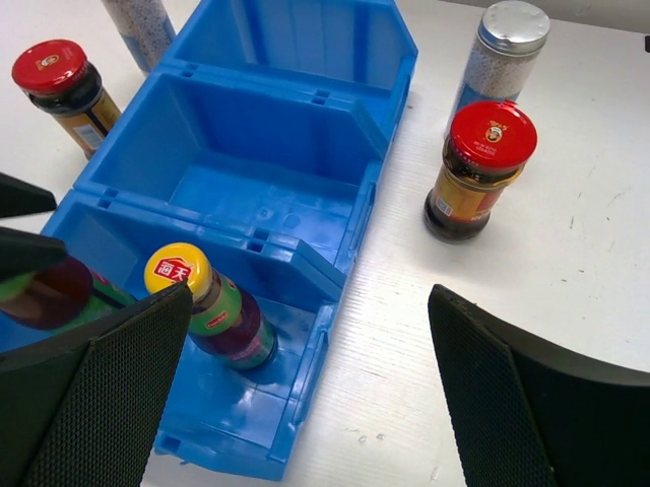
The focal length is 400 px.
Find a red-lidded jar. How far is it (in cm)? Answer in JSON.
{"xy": [491, 142], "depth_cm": 30.1}
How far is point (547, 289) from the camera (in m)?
0.388
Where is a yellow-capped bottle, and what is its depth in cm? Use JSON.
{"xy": [229, 329], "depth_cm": 25.6}
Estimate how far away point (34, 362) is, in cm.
7.6
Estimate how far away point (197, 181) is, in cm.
46.0
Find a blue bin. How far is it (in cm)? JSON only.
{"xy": [247, 151], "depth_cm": 45.6}
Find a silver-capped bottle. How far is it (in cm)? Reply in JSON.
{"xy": [513, 27], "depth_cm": 33.3}
